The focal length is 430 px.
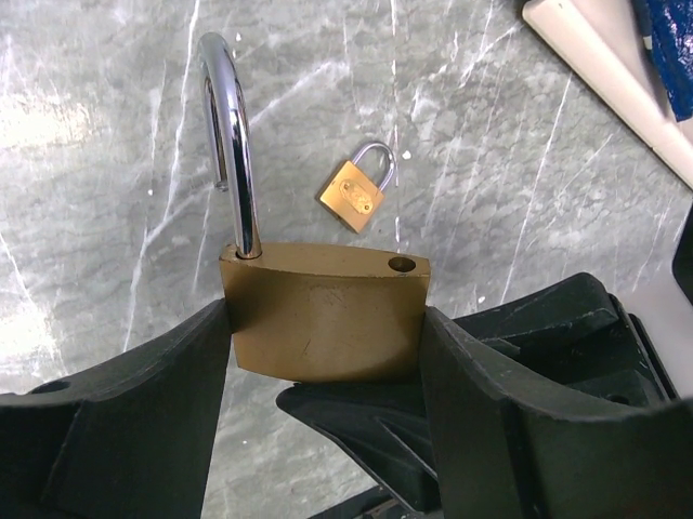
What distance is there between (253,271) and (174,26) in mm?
155

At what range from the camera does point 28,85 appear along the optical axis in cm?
18.5

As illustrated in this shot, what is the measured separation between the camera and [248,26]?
0.739ft

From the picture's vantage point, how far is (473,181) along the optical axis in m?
0.326

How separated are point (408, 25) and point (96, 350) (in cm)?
26.8

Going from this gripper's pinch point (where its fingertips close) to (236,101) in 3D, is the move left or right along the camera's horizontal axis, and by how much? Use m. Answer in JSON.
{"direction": "left", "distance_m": 0.022}

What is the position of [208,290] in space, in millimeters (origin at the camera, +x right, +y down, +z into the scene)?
(-78, 16, 242)

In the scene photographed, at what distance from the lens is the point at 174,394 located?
0.308 feet

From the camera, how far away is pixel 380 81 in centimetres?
27.0

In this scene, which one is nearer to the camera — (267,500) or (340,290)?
(340,290)

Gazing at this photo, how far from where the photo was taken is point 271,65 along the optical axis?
0.771 feet

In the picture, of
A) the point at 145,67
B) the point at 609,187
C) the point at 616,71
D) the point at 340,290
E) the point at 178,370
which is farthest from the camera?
the point at 609,187

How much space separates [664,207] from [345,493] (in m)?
0.462

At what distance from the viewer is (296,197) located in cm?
25.7

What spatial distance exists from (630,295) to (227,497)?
0.464 metres

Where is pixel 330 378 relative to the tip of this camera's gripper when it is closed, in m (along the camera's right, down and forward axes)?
(0.001, 0.024, 0.001)

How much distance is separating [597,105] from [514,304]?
0.315 metres

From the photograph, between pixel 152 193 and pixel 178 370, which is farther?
pixel 152 193

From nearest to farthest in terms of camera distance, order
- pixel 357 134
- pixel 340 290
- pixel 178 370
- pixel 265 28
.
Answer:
pixel 178 370 → pixel 340 290 → pixel 265 28 → pixel 357 134

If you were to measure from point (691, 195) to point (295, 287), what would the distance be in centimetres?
57.5

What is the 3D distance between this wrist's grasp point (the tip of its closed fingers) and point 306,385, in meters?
0.030

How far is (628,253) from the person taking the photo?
17.99 inches

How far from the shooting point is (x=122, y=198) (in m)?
0.211

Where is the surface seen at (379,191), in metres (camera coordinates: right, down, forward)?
(0.022, -0.045, 0.272)

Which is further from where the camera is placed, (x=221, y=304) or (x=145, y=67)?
(x=145, y=67)

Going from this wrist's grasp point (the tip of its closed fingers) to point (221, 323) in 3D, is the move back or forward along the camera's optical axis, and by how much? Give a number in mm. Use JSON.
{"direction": "back", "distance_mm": 20}

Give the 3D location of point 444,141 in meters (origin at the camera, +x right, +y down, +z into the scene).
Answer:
(0.072, -0.087, 0.305)
